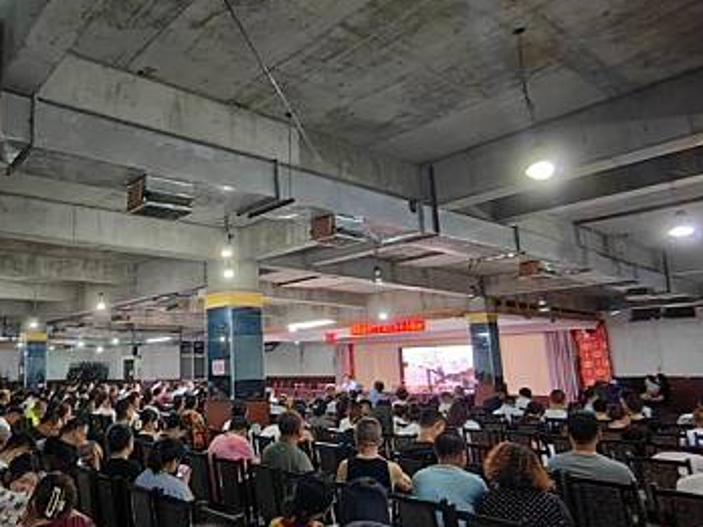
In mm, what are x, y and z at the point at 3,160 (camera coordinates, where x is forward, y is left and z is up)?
(3968, 2498, 738)

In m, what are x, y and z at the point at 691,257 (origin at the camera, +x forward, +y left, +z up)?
(14.29, -6.94, 0.19)

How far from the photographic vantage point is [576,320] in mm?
20933

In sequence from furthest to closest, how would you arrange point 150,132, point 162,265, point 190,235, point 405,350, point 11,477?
point 405,350 → point 162,265 → point 190,235 → point 150,132 → point 11,477

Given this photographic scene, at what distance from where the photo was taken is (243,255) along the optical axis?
996cm

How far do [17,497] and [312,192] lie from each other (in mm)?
3722

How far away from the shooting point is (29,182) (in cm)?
688

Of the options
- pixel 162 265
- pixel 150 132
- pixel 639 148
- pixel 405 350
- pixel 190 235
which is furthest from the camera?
pixel 405 350

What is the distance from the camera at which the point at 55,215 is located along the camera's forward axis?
7710 millimetres

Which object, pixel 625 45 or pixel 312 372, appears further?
pixel 312 372

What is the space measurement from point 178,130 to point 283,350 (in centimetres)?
2777

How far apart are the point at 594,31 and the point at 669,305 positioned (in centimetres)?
1632

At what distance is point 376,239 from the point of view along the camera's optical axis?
7226mm

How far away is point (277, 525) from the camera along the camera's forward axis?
3.26 metres

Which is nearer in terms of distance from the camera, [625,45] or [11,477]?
[11,477]

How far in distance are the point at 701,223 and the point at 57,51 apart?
10.7 meters

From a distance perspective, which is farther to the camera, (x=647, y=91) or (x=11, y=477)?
(x=647, y=91)

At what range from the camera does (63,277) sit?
38.2ft

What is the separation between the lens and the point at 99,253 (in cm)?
1187

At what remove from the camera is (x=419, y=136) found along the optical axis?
6473mm

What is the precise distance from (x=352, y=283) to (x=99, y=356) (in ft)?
71.4

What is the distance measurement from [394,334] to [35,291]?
13.2 metres

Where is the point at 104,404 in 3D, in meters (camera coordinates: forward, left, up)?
(11.79, 5.03, -2.86)
